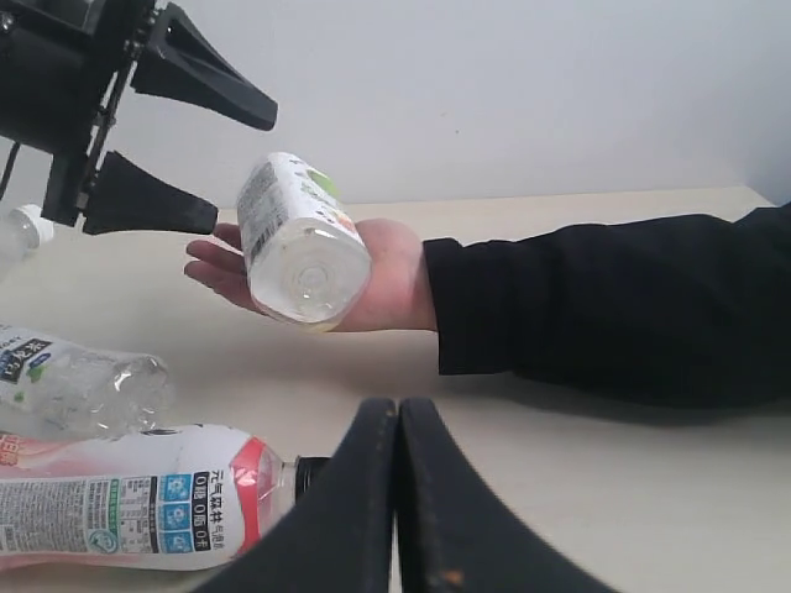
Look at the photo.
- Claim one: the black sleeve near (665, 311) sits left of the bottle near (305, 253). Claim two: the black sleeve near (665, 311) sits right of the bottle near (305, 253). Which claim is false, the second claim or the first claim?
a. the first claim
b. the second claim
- a
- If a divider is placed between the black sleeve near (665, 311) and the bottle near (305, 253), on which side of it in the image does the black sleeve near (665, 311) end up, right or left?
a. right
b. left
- a
